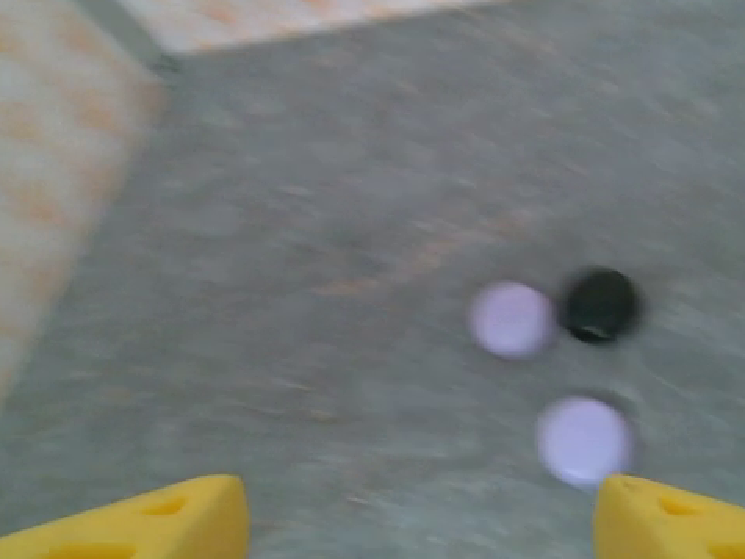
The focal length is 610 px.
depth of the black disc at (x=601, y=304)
About 14.5 inches from the camera.

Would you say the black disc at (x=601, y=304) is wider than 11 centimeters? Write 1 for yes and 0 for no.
0

